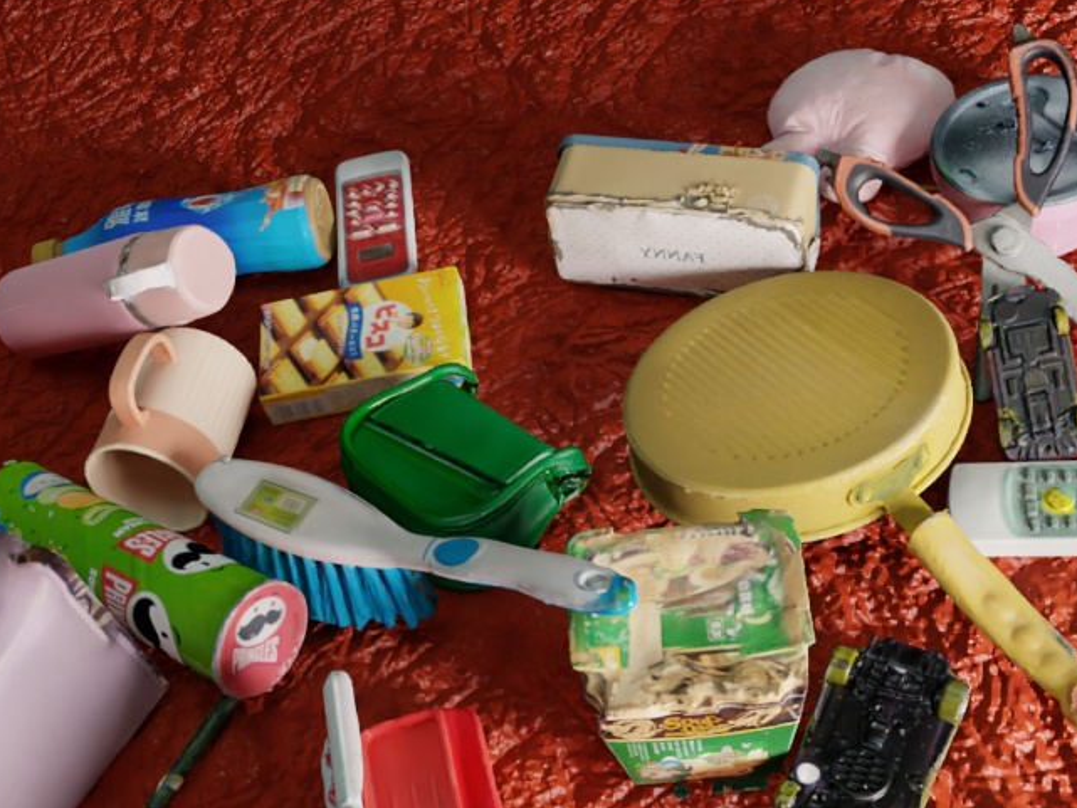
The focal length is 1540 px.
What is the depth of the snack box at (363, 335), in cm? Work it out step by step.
Opposite edges: (258, 367), (468, 323)
True size across the view: about 14.3 cm
Size in the image = sqrt((468 - 258)^2 + (367 - 323)^2) = 215 px
Depth = focal length * true size / size in the image = 1540 * 14.3 / 215 = 102.4 cm
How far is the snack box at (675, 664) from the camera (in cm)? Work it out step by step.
Opposite edges: (690, 525), (690, 781)
True size across the view: about 13.3 cm
Size in the image = 781 - 525 = 256 px
Depth = focal length * true size / size in the image = 1540 * 13.3 / 256 = 80.0 cm
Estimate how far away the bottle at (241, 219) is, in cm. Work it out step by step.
Opposite edges: (33, 245), (334, 224)
True size across the view: about 21.6 cm
Size in the image = sqrt((334 - 33)^2 + (245 - 224)^2) = 302 px
Depth = focal length * true size / size in the image = 1540 * 21.6 / 302 = 110.1 cm
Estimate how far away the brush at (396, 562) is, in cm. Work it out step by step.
Opposite edges: (195, 478), (625, 612)
True size across the view: about 24.5 cm
Size in the image = sqrt((625 - 195)^2 + (612 - 478)^2) = 450 px
Depth = focal length * true size / size in the image = 1540 * 24.5 / 450 = 83.8 cm
